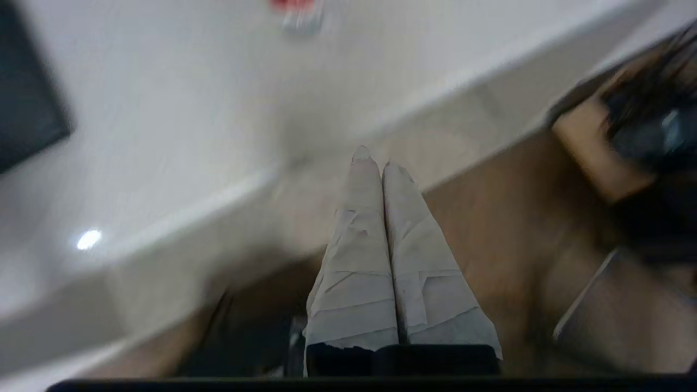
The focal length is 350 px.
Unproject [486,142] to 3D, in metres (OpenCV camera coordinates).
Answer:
(0.472, -0.190, 1.221)

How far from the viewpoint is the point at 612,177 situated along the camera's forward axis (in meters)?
1.092

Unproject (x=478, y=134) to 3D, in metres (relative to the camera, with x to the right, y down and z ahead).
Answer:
(0.446, -0.217, 1.223)

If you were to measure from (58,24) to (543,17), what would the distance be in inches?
23.49

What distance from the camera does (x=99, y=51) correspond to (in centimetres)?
42.3

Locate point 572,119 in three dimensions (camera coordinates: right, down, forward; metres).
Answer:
(0.720, -0.251, 1.131)

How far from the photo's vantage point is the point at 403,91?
40.4 centimetres

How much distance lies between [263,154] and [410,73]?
0.193m

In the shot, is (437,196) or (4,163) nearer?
(4,163)

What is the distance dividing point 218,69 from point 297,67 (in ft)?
0.309

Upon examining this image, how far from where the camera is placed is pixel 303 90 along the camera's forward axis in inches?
15.85

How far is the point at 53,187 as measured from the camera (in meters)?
0.393

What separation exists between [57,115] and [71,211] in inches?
4.57

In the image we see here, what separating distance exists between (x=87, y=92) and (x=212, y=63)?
0.154 m

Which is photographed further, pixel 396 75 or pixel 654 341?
pixel 654 341

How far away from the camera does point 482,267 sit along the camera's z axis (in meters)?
1.200

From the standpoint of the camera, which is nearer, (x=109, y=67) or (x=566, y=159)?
(x=109, y=67)

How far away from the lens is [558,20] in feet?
1.379

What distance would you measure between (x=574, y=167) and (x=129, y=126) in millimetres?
1323

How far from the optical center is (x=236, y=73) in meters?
0.410

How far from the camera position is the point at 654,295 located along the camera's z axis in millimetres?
1147
